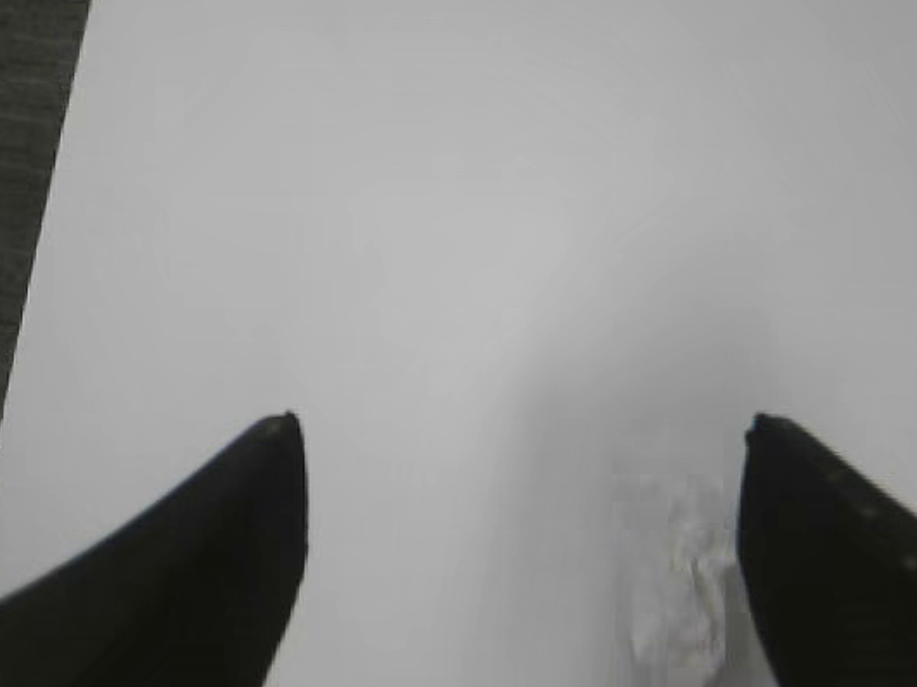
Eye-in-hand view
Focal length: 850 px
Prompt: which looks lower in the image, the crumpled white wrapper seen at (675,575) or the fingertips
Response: the crumpled white wrapper seen at (675,575)

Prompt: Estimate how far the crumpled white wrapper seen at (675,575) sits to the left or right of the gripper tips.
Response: right: 2.7 inches

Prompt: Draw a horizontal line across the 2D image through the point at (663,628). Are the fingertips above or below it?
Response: above

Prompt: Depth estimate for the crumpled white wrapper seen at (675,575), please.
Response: about 14.3 inches

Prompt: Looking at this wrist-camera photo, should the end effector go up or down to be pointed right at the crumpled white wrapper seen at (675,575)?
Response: down

